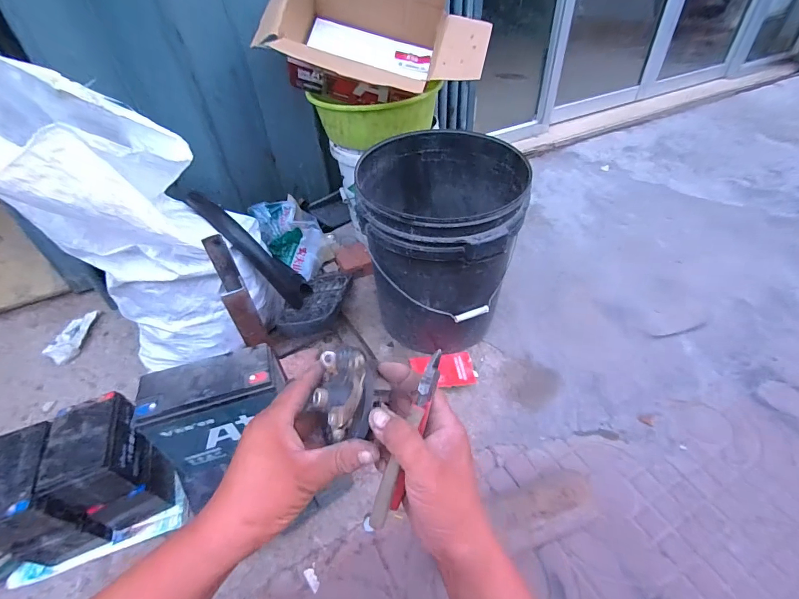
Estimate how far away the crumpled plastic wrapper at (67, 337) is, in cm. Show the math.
Opposite edges: (100, 311), (52, 361)
Physical size ≈ 17.9 cm
Apparent size = sqrt((100 - 52)^2 + (361 - 311)^2) = 69 px
Focal length ≈ 380 px
Distance = focal length * physical size / apparent size = 380 * 17.9 / 69 = 98.6 cm
